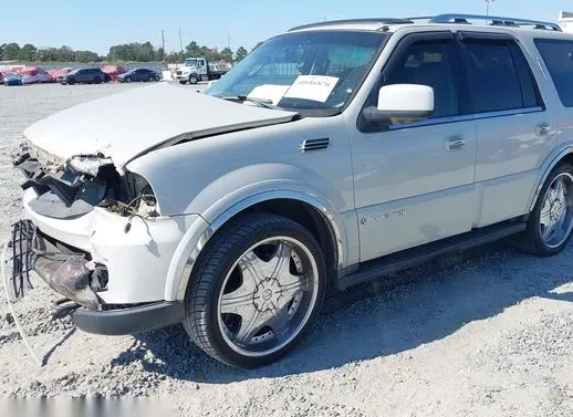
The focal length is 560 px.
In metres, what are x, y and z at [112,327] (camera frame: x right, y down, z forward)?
(-0.87, 0.60, 2.83)

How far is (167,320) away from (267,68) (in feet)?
7.17

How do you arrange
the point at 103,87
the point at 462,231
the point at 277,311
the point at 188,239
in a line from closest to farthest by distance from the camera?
the point at 188,239 → the point at 277,311 → the point at 462,231 → the point at 103,87

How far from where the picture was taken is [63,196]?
3.17 m

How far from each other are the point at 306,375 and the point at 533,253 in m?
2.83

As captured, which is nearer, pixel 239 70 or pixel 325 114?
pixel 325 114

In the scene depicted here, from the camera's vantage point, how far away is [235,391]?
310 centimetres

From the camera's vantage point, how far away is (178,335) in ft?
12.0

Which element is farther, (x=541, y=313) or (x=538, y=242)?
(x=538, y=242)

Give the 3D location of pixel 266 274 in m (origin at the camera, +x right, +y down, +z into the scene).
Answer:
(-0.12, 0.38, 3.25)

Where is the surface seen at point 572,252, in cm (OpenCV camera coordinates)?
(268, 41, 518)

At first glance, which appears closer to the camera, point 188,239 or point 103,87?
point 188,239

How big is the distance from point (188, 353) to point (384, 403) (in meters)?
1.23

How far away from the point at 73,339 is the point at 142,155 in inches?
58.5

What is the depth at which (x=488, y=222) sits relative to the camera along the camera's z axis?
14.4 feet

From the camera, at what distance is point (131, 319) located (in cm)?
282

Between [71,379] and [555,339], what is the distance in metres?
2.99

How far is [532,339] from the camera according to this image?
11.8 ft

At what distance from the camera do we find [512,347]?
11.5ft

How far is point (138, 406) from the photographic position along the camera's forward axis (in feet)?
9.71

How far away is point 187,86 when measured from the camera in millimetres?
4644

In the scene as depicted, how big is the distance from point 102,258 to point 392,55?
2.22 metres

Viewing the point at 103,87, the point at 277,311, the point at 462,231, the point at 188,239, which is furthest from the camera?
the point at 103,87
